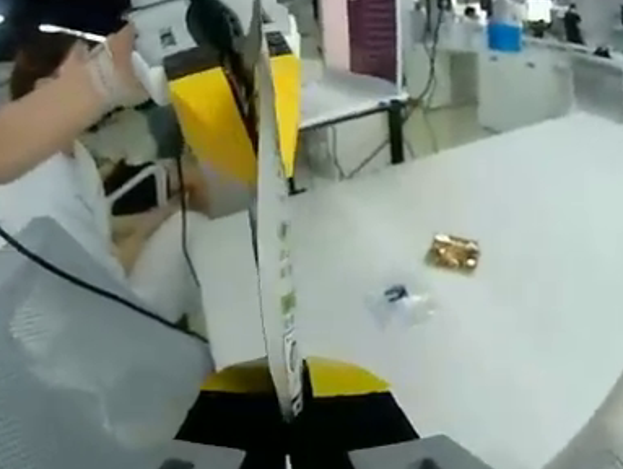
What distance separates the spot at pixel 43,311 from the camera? I'd estimate 17.9 cm.
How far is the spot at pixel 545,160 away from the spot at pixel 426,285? 44.9 cm
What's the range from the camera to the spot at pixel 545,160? That's 56.7 cm.
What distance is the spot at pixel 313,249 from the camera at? About 45.1 cm.
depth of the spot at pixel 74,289 Looks like 21.0 cm.
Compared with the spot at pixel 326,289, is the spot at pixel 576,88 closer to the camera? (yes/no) No.
